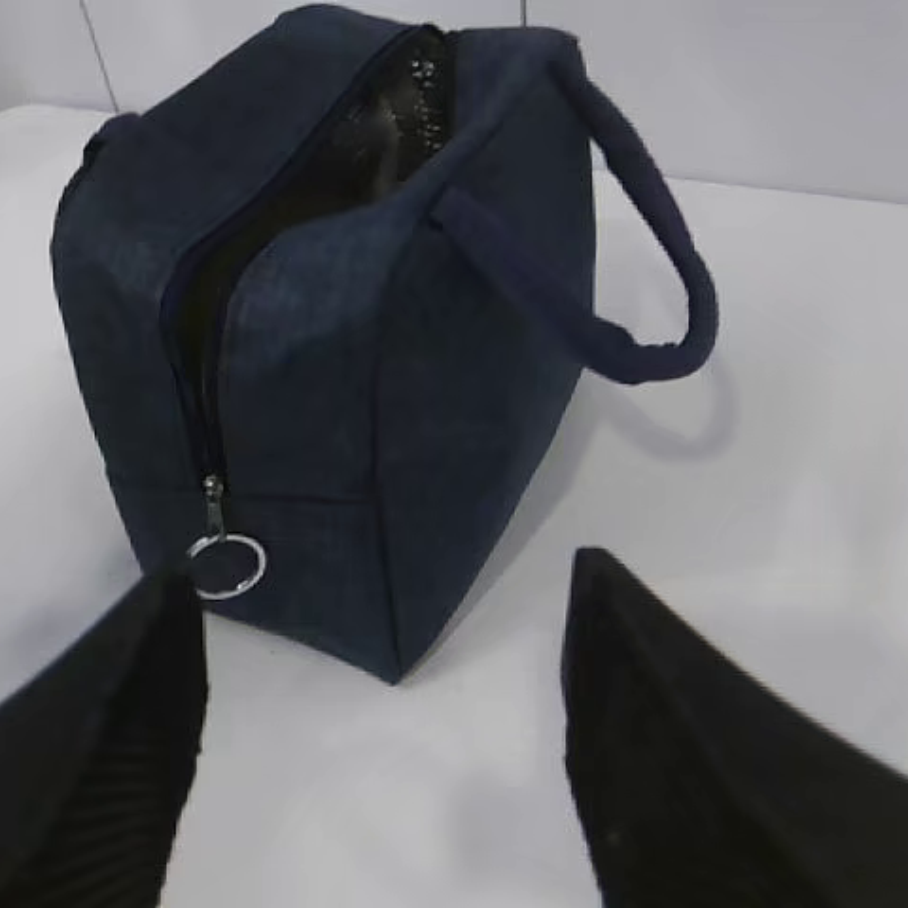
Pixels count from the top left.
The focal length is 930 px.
**Pushed sideways the long way to the frame's border, which border does the handle hit, right or left?**
left

**Which half of the picture (right or left) would you mask so that the handle stays visible?**
left

